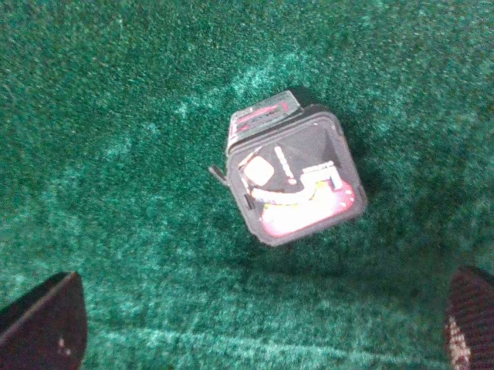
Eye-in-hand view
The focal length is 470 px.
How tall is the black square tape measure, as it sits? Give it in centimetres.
It stands 8.1 cm high.
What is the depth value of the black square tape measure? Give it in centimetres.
That's 16.5 cm.
